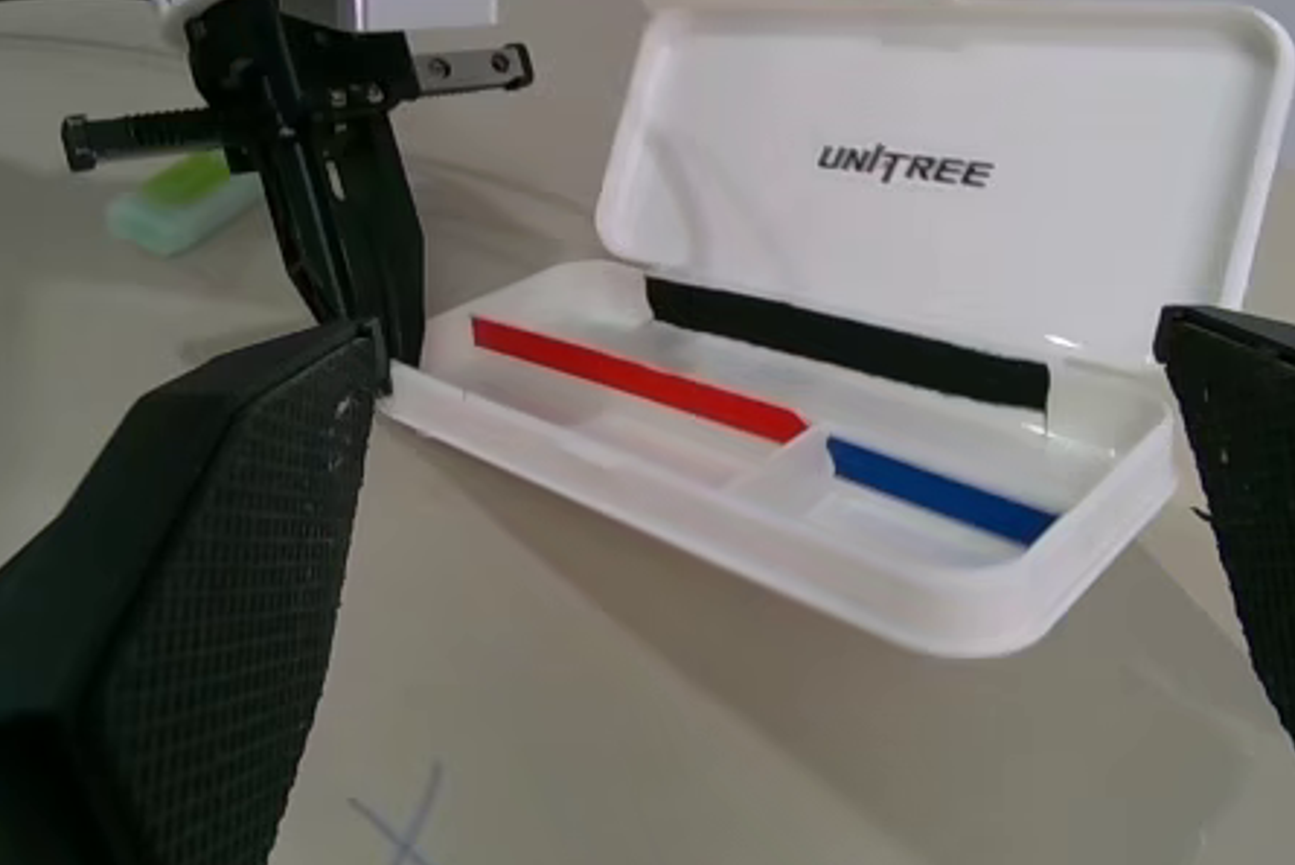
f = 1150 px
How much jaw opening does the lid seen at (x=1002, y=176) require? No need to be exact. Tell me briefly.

Width-wise, the lid seen at (x=1002, y=176) comes in at 10 cm.

